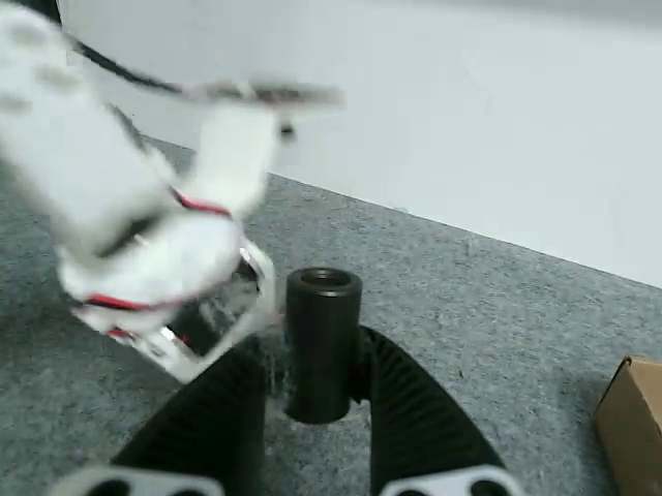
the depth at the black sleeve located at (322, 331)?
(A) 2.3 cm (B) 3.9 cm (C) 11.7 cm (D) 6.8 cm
(C) 11.7 cm
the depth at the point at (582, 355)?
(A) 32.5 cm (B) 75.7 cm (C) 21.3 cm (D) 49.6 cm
(A) 32.5 cm
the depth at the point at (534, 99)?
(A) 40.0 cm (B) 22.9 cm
(A) 40.0 cm
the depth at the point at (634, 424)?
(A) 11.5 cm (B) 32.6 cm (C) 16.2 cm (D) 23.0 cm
(D) 23.0 cm
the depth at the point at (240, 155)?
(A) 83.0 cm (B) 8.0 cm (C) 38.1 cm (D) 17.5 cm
(D) 17.5 cm
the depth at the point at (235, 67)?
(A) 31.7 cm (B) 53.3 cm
(B) 53.3 cm
